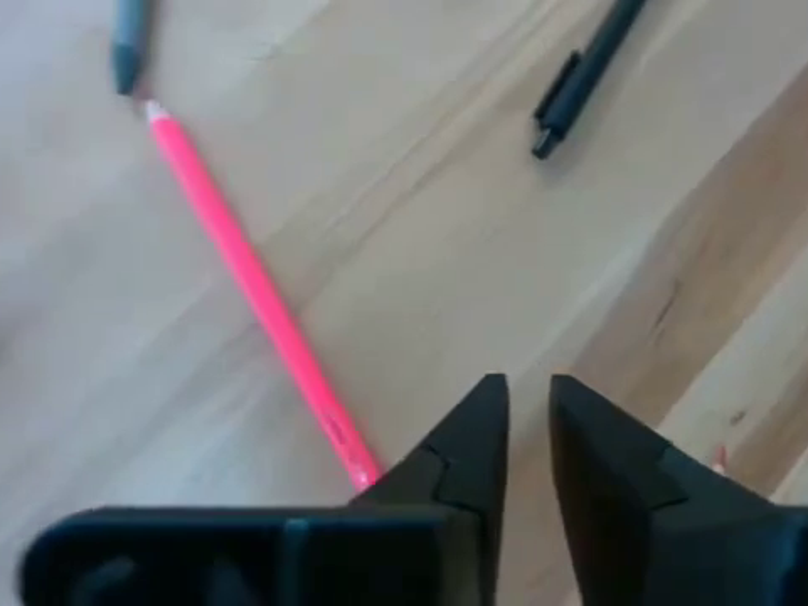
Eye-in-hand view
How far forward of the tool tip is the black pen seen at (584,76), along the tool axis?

Moving straight along its axis, the tool tip reaches the level of the black pen seen at (584,76) after 11 cm.

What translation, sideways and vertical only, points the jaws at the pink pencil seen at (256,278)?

Relative to where the gripper currently aims, the pink pencil seen at (256,278) lies 8 cm to the left and 1 cm up.

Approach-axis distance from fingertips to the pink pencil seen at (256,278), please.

Along the tool axis, the pink pencil seen at (256,278) sits beyond the tool tip by 6 cm.

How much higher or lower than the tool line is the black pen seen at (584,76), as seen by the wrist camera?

Measured in the wrist cam image, the black pen seen at (584,76)'s vertical distance from the end effector's aim line is 7 cm up.

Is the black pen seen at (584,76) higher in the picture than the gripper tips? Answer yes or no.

Yes.

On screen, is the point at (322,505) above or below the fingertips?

In the frame, the point at (322,505) is below the fingertips.

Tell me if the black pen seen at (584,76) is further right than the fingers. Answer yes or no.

yes

